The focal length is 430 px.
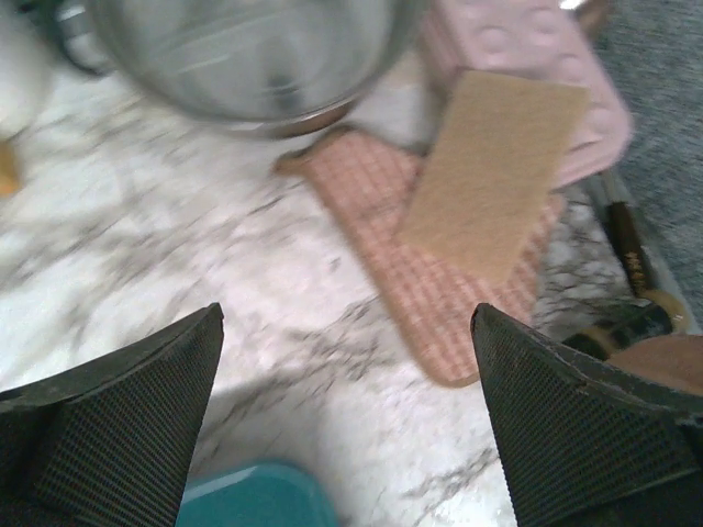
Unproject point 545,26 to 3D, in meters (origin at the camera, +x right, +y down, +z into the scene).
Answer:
(0.159, -0.199, 0.355)

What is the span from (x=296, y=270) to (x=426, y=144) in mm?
167

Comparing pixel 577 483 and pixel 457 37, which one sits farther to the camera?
pixel 457 37

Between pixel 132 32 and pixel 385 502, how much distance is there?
440 millimetres

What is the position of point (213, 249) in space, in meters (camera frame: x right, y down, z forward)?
(-0.121, -0.014, 0.371)

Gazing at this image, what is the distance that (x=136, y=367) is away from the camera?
9.1 centimetres

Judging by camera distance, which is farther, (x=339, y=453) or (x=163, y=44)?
(x=163, y=44)

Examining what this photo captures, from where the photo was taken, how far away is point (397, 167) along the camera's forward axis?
37.6 cm

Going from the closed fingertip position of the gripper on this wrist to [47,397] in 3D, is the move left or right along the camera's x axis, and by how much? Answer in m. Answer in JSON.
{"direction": "left", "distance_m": 0.046}

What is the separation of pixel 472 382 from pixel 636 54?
1.078ft

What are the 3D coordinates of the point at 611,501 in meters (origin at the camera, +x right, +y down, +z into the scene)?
(0.043, 0.039, 0.071)

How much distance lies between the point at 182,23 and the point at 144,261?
0.739ft

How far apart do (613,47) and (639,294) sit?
23.3cm

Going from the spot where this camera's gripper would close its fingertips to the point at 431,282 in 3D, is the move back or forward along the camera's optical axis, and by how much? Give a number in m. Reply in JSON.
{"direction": "forward", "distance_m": 0.201}

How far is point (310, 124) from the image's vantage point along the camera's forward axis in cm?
33.4

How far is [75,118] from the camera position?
0.388 meters

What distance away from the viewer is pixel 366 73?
0.353m

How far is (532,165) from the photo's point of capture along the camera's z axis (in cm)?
31.4

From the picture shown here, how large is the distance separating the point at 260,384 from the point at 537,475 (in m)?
0.286

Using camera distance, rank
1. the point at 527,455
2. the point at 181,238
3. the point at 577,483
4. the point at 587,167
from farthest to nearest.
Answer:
the point at 181,238
the point at 587,167
the point at 527,455
the point at 577,483

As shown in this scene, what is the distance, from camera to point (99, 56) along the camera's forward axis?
1.310 feet

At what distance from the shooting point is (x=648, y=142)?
0.404m

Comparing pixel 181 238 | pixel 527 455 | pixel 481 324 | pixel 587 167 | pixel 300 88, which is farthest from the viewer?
pixel 300 88

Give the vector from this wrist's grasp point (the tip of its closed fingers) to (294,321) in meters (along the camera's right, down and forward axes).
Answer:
(-0.044, 0.028, 0.214)

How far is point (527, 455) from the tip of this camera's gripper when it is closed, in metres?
0.072

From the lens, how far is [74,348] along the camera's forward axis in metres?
0.351
